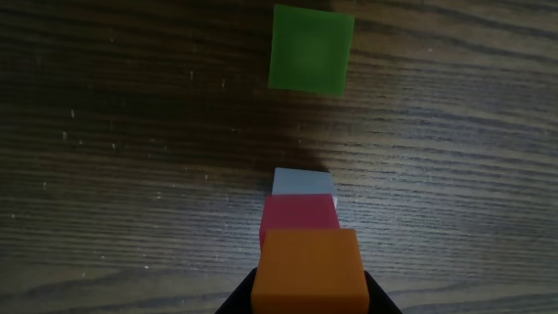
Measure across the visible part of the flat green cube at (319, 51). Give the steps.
True span: about 2.6 cm
Opposite edges: (271, 46), (349, 54)
Apparent span = sqrt((349 - 271)^2 + (54 - 46)^2) = 78 px
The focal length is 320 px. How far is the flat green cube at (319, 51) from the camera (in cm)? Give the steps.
Depth = focal length * true span / apparent span = 320 * 2.6 / 78 = 10.7 cm
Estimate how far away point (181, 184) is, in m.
0.15
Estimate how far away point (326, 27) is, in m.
0.10
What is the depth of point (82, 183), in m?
0.14
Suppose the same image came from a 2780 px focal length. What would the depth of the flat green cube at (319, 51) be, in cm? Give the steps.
Depth = focal length * true span / apparent span = 2780 * 2.6 / 78 = 92.7 cm
